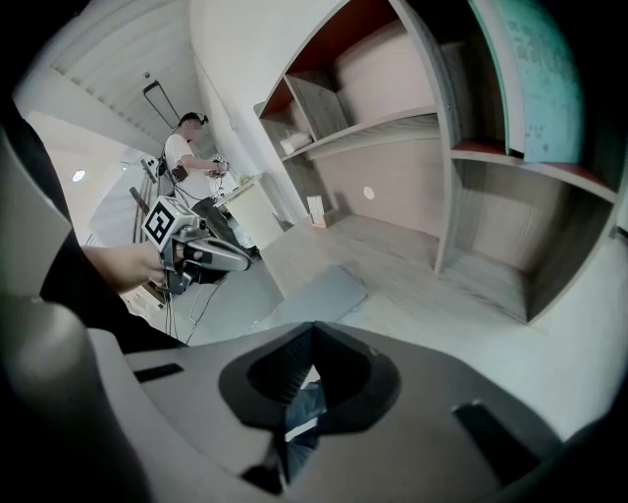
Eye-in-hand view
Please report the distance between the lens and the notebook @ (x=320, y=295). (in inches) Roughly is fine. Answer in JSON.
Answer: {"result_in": 16}
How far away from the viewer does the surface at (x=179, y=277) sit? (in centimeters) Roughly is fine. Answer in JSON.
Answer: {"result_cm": 19}
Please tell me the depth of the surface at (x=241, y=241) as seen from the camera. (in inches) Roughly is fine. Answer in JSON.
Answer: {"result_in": 98}
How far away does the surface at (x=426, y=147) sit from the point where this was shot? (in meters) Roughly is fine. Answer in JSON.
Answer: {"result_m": 0.25}
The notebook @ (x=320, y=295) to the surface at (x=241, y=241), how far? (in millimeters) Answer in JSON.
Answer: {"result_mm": 2497}
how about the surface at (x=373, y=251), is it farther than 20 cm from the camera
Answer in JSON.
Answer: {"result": true}
